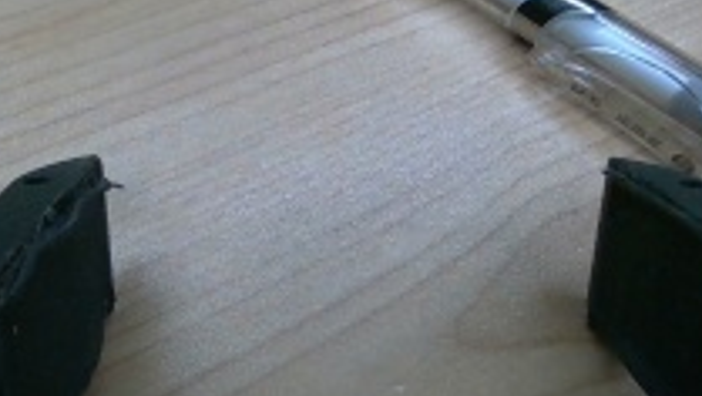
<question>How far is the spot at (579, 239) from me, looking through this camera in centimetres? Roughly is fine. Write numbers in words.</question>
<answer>Twelve centimetres.</answer>
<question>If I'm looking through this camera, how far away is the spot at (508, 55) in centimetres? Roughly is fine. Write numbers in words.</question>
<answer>Thirteen centimetres.</answer>
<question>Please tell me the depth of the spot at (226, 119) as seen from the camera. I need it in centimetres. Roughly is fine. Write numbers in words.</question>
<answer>Twelve centimetres.</answer>
